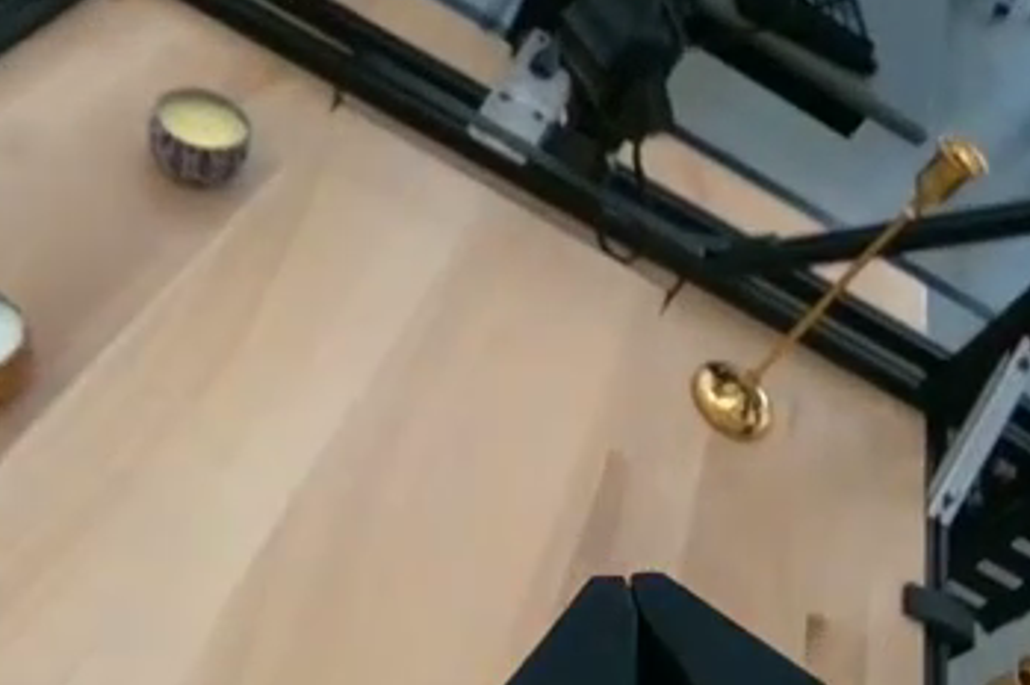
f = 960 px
Edge to edge, the speckled candle bowl at (199, 122) spans 0.06 metres.
The depth at the candle stick holder at (730, 388) is 0.71 metres.
The speckled candle bowl at (199, 122) is at a depth of 0.62 metres.
